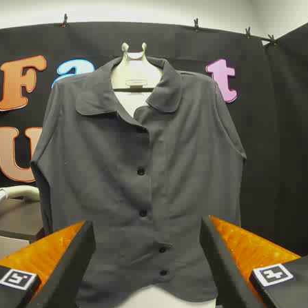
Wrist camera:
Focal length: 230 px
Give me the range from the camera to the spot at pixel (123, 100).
about 55.1 centimetres
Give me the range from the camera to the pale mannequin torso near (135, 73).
about 58.4 centimetres
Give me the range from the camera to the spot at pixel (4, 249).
about 42.5 centimetres
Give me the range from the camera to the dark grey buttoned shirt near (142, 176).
about 51.5 centimetres
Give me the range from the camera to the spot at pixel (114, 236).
about 49.5 centimetres
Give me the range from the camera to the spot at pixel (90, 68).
about 122.5 centimetres
